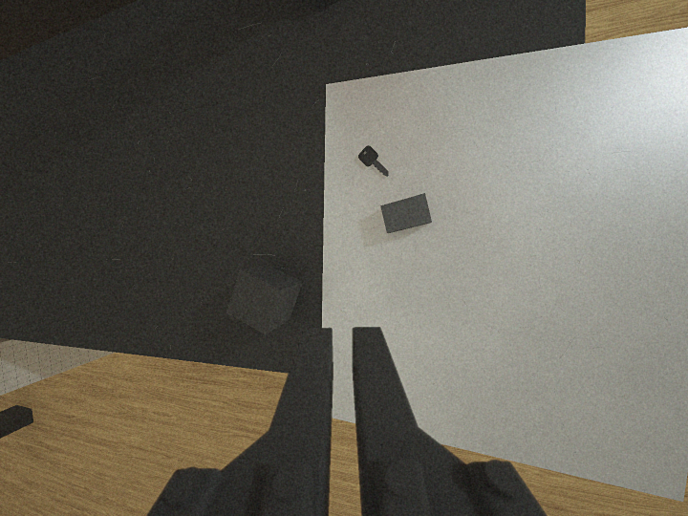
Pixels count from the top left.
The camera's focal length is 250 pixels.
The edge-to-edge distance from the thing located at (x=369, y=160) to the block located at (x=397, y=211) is 33 mm.
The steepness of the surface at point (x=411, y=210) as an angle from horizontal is 0 degrees.
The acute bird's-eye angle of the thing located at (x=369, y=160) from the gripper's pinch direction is 47 degrees.
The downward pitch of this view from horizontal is 73 degrees.
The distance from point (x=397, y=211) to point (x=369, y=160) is 72 mm.
